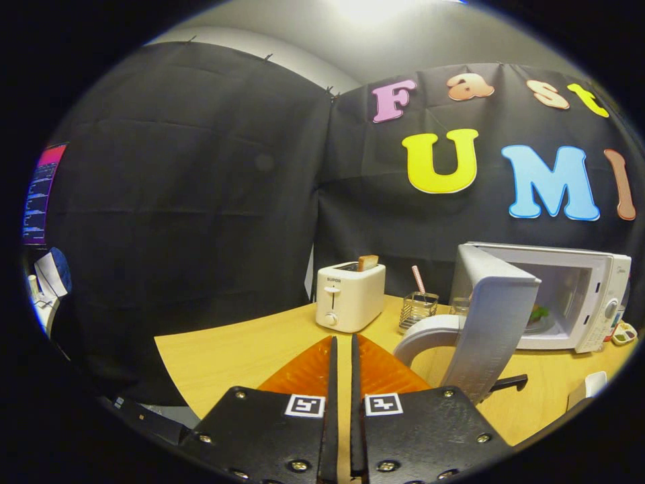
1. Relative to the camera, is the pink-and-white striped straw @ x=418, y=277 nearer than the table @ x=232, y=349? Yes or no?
No.
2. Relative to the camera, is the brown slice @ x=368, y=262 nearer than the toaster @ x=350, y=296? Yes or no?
No.
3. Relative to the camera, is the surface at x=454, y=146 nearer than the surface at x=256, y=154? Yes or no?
Yes.
